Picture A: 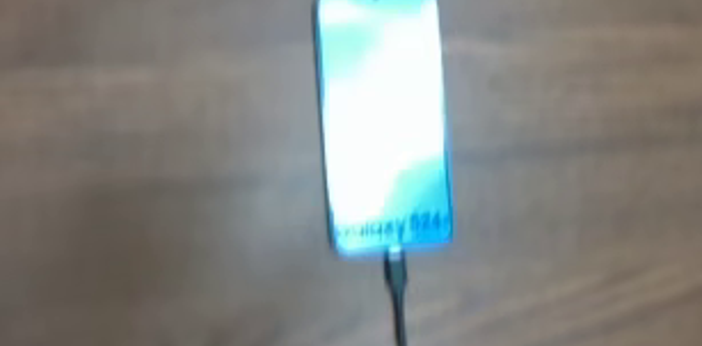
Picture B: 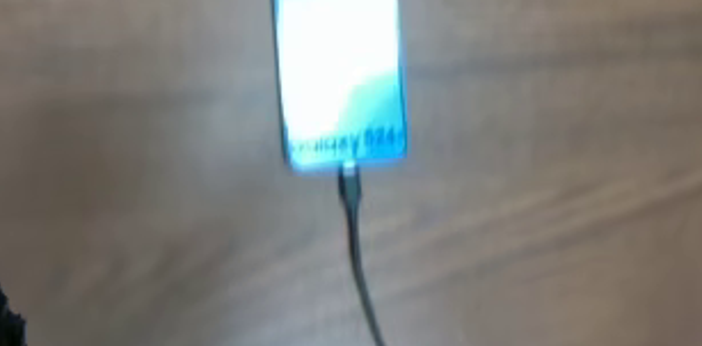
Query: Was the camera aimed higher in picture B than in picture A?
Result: No
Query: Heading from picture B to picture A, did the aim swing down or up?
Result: Up
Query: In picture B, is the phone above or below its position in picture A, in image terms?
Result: Above
